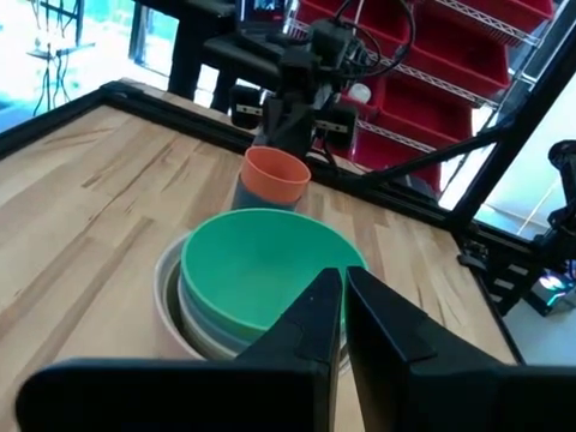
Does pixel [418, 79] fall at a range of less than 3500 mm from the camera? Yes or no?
Yes.
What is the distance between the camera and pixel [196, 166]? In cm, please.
65.7 cm or so.
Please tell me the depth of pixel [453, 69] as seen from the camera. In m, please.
Roughly 1.905 m.
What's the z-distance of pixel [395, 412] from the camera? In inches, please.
Around 2.3 in.
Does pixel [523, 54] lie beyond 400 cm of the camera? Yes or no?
No.
